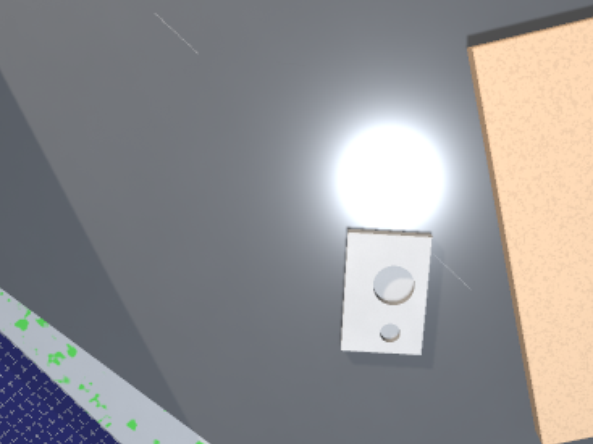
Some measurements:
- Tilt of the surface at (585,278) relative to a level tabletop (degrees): 0
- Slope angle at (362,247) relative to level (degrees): 0
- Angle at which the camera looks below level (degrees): 76
